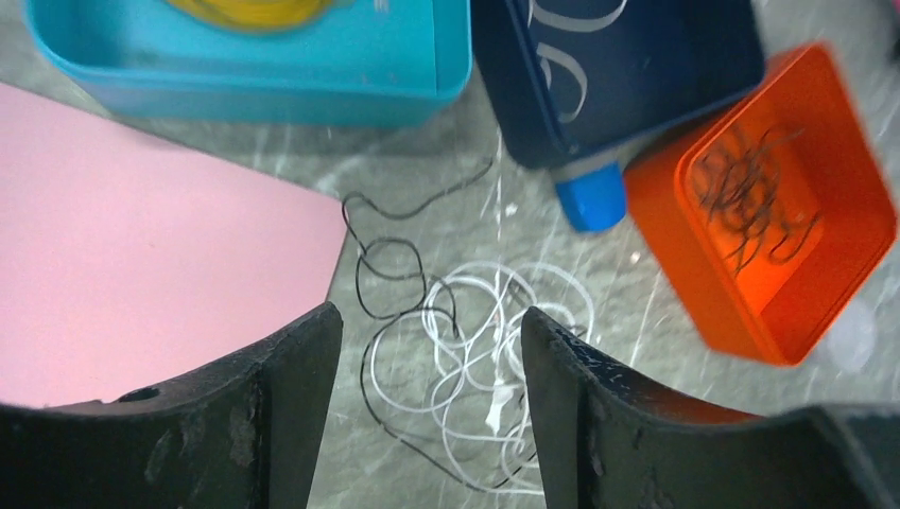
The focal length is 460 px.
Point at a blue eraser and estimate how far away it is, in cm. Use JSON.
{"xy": [591, 193], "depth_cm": 30.5}
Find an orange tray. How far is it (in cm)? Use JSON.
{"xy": [760, 209], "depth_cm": 39.3}
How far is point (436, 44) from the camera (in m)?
0.278
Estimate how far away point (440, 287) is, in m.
0.290
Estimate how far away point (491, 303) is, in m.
0.304
